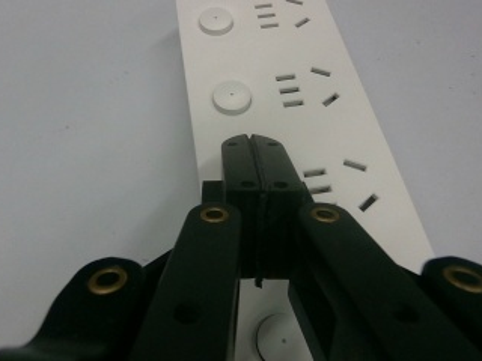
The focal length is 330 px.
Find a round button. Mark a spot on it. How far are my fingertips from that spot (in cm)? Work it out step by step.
Where the fingertips would meet: at (240, 166), depth ≈ 10.8 cm
Round button: at (231, 97), depth ≈ 12.6 cm
Forward = object depth - fingertip depth = 12.6 - 10.8 = 1.8 cm
Right of the fingertips ≈ -0.3 cm
Down from the fingertips ≈ -2.8 cm
Distance = sqrt(forward^2 + right^2 + down^2) = sqrt(1.8^2 + (-0.3)^2 + (-2.8)^2) = 3.3 cm
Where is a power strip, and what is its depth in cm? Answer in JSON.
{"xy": [327, 113], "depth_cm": 12.3}
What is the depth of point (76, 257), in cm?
13.2
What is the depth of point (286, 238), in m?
0.083
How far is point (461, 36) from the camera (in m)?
0.180
